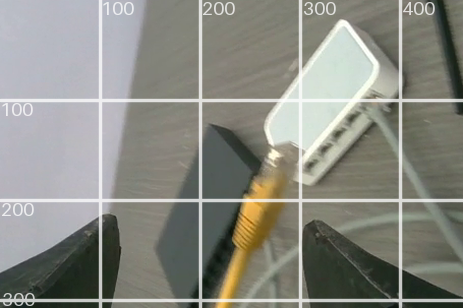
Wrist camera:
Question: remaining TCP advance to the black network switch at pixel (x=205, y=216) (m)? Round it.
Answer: About 0.15 m along the axis.

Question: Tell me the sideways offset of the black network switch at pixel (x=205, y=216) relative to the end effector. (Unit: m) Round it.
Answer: Looks like 0.01 m left.

